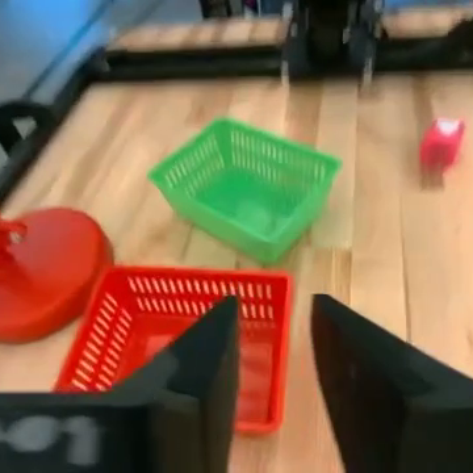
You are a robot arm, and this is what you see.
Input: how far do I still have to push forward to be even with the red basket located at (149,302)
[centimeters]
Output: Roughly 22.7 cm
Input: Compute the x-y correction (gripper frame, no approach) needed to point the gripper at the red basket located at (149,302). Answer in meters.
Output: 0.090 m left; 0.119 m down
